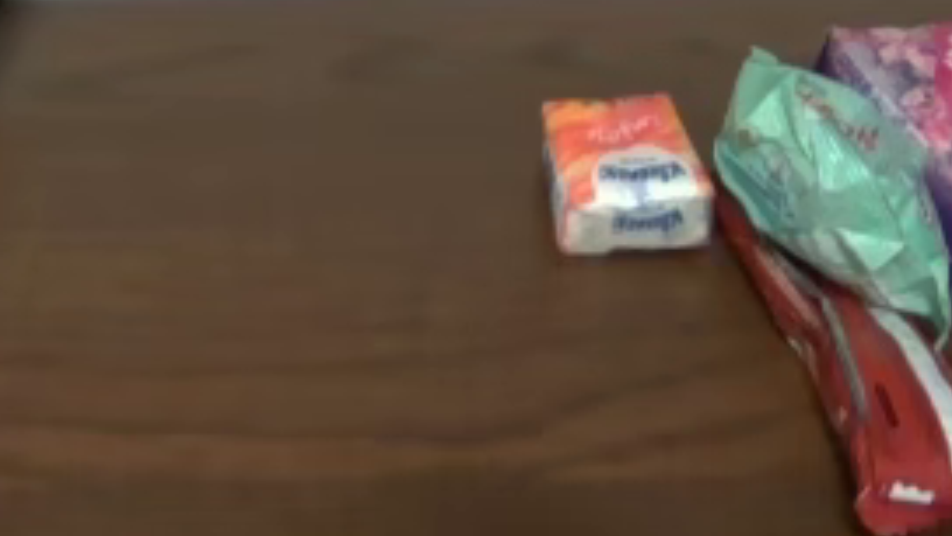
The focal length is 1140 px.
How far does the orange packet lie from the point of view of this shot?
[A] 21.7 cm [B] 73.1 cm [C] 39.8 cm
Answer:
C
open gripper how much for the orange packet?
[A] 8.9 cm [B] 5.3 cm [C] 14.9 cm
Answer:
B
